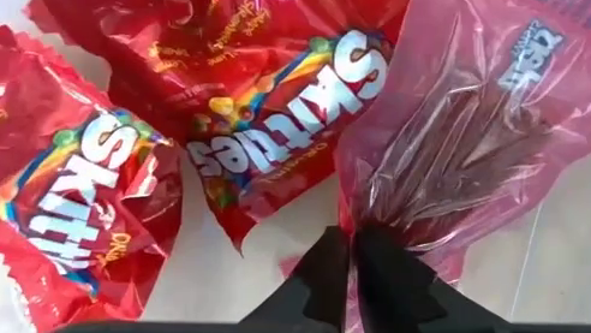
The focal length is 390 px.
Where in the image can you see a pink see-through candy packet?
(497, 114)

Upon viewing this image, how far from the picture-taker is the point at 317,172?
0.10 m

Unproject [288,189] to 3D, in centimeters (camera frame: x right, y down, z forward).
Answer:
(-0.2, 0.6, 10.1)

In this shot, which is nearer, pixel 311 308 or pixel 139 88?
pixel 311 308

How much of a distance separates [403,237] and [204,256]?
5.8 centimetres

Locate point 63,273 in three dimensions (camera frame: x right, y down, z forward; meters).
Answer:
(-0.053, 0.024, 0.091)

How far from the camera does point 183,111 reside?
9.4 cm

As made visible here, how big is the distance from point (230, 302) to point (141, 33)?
7.7 cm

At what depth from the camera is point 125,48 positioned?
91 mm

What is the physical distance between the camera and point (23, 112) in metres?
0.09

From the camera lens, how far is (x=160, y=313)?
0.12 metres

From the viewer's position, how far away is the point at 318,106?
9.3 centimetres

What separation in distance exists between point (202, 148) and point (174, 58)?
0.072 feet

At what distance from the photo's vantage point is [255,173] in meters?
0.10

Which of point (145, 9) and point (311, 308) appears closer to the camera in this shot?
point (311, 308)

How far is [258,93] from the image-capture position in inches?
3.60

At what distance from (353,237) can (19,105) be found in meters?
0.08
